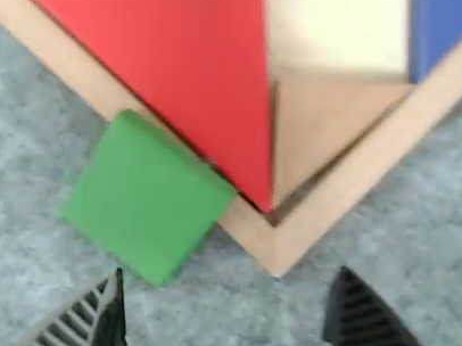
**Question:** The green square less wide than 0.08 m? Answer in JSON.
**Answer:** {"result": true}

**Question:** How far does the camera sit from the red triangle in meters? A rough figure will do. Answer in JSON.
**Answer:** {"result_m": 0.13}

**Question:** Can you tell how far the green square is from the camera in meters? A rough figure will do. Answer in JSON.
**Answer:** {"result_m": 0.13}

